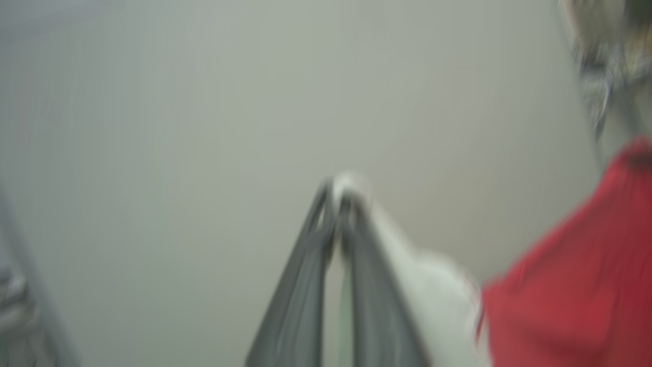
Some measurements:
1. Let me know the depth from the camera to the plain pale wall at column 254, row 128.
16.7 inches
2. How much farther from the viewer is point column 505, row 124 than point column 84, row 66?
3.9 inches
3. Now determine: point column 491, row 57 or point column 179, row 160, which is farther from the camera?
point column 491, row 57
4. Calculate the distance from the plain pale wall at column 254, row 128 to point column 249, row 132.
0.5 inches
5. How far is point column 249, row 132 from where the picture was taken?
16.7 inches
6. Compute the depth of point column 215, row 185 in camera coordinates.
16.6 inches
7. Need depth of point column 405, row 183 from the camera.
18.6 inches
